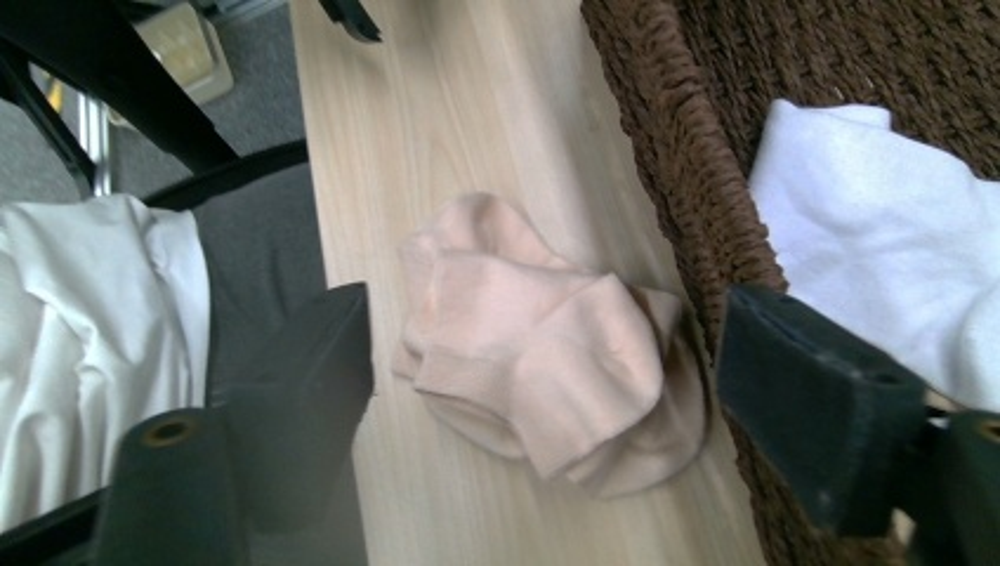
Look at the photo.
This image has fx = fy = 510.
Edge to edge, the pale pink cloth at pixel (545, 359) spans 3.3 inches.
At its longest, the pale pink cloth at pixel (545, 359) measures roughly 5.8 inches.
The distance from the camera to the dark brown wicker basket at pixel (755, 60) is 9.3 inches.
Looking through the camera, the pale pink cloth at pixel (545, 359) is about 7.5 inches away.
